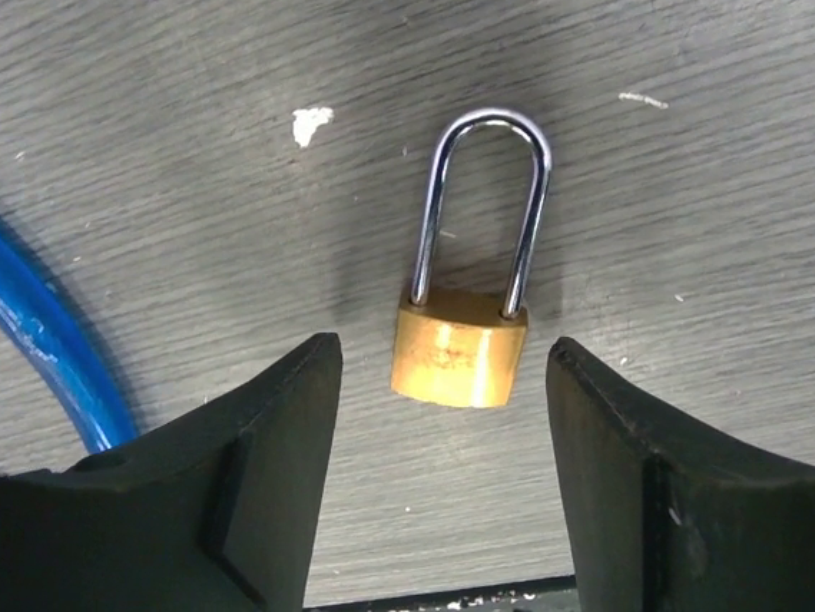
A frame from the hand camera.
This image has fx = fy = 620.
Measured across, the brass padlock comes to 25 millimeters.
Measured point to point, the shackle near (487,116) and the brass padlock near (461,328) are 47 millimeters apart.
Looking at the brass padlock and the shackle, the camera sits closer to the shackle.
